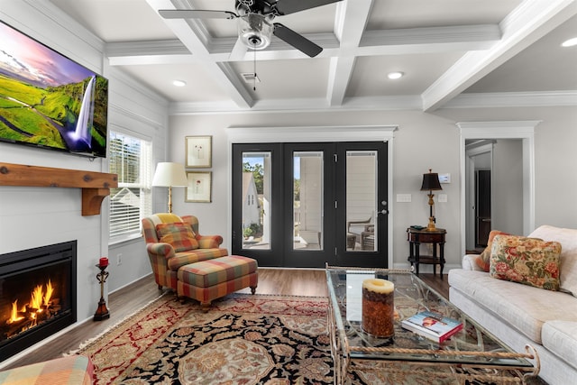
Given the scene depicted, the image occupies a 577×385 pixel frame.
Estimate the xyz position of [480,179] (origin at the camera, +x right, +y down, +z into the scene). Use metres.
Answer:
(4.10, -0.27, 6.11)

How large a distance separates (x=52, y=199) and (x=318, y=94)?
326 centimetres

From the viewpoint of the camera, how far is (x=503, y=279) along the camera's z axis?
229 cm

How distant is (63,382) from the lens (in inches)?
42.9

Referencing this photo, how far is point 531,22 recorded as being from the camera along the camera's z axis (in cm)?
214

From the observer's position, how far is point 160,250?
2957 mm

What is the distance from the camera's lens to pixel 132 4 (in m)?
2.18

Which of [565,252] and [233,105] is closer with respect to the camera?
[565,252]

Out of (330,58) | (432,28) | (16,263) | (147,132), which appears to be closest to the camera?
(16,263)

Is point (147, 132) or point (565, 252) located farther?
point (147, 132)

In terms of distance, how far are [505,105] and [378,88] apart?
1.88m

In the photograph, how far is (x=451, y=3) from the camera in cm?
215

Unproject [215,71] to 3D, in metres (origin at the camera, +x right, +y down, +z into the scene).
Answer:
(-0.79, -1.29, 3.06)

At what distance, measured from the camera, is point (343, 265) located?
14.1 ft

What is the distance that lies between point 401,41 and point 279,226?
112 inches

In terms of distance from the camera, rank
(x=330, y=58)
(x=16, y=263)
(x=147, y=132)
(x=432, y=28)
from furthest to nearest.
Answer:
1. (x=147, y=132)
2. (x=330, y=58)
3. (x=432, y=28)
4. (x=16, y=263)

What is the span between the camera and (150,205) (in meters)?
4.08

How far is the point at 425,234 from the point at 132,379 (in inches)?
139

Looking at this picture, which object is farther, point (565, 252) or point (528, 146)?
point (528, 146)

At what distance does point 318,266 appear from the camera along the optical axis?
4.34m

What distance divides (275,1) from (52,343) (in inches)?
111

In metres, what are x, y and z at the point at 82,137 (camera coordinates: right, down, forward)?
(-1.75, -0.47, 2.43)

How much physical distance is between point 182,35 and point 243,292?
2636 millimetres
